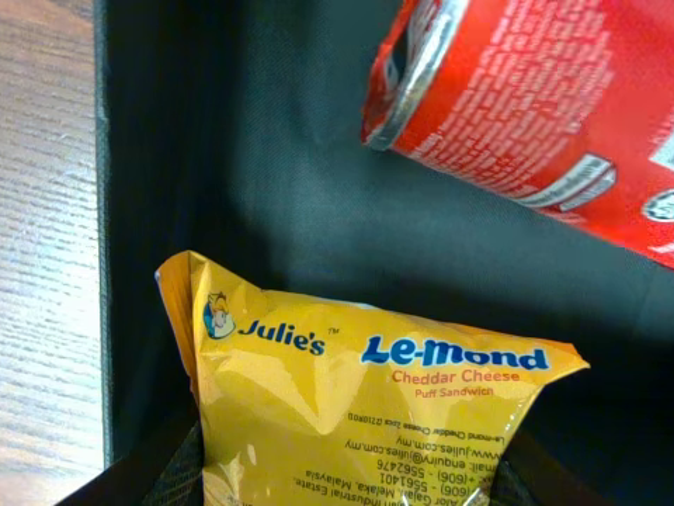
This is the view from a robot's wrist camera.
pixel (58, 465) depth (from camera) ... 203 mm
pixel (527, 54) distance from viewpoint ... 83 mm
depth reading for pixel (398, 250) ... 169 mm
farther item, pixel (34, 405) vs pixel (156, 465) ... Pixel (34, 405)
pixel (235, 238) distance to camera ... 166 mm
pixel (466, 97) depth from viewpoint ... 89 mm
